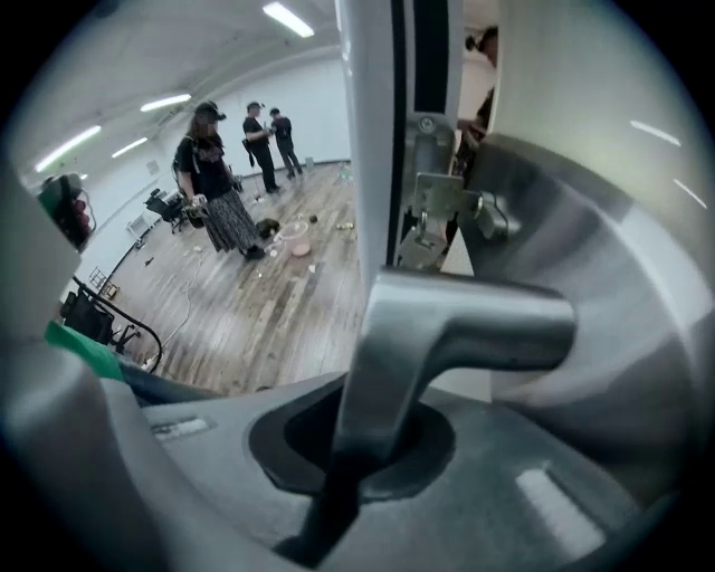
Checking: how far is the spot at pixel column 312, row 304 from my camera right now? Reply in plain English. Somewhere near 3.8 ft.
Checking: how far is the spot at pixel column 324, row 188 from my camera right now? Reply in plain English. Somewhere near 8.5 ft.
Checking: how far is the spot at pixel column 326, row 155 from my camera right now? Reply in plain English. Somewhere near 11.8 ft.
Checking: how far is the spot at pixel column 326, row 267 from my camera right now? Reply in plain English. Somewhere near 4.6 ft.
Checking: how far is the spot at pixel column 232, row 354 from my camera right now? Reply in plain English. Somewhere near 3.1 ft.
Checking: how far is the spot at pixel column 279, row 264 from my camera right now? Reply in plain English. Somewhere near 4.8 ft.
